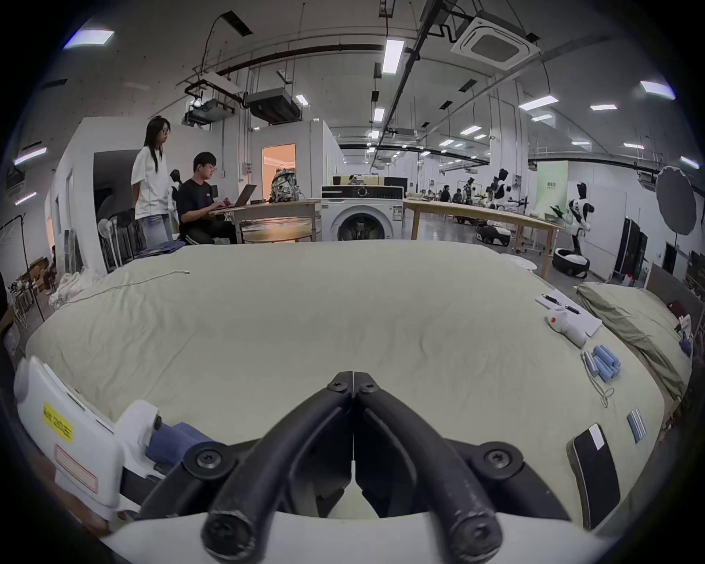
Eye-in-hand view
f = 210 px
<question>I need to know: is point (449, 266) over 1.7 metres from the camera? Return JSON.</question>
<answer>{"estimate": false}</answer>
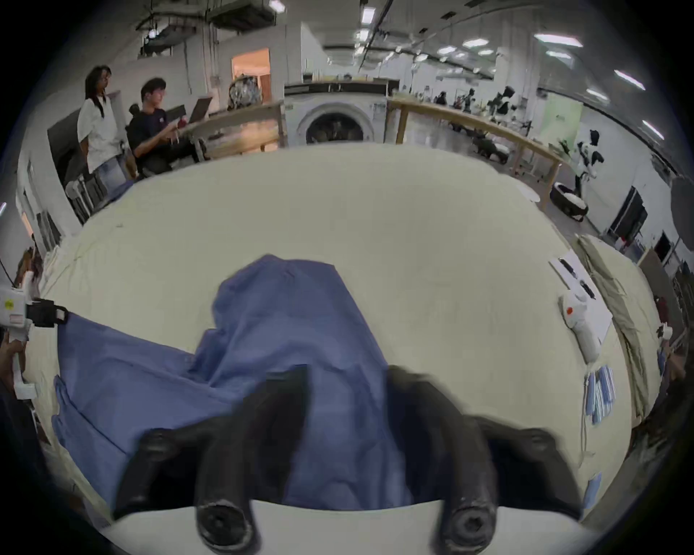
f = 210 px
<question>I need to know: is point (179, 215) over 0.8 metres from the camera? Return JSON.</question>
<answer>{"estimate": false}</answer>
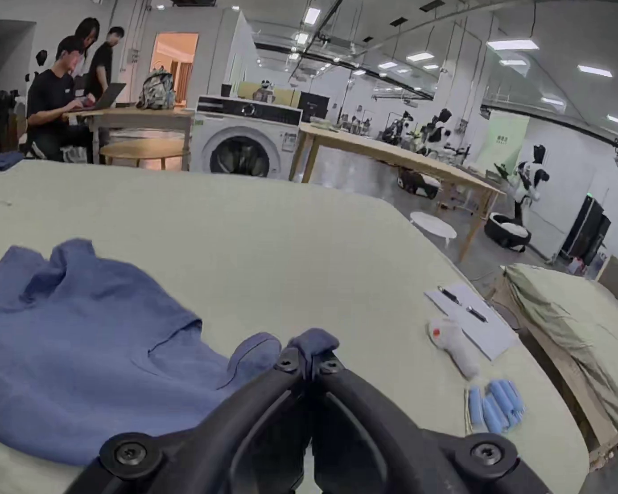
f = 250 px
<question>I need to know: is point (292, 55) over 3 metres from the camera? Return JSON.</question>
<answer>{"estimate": true}</answer>
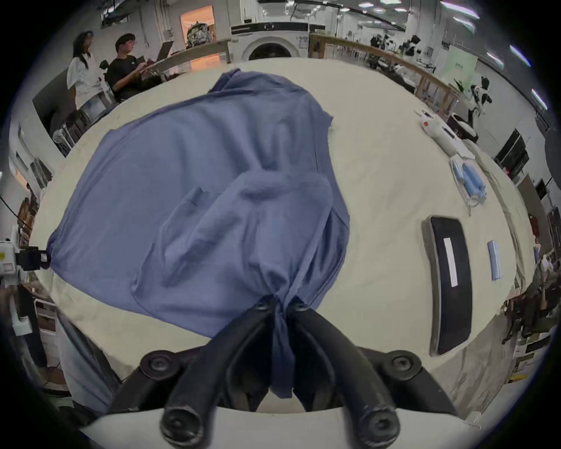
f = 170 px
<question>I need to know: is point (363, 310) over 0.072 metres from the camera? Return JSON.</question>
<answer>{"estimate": true}</answer>
